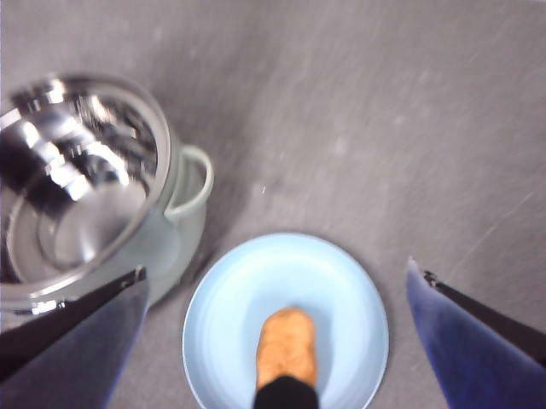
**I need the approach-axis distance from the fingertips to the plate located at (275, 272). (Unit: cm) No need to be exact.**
22 centimeters.

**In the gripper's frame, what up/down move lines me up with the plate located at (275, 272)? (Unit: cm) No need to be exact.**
14 centimeters down.

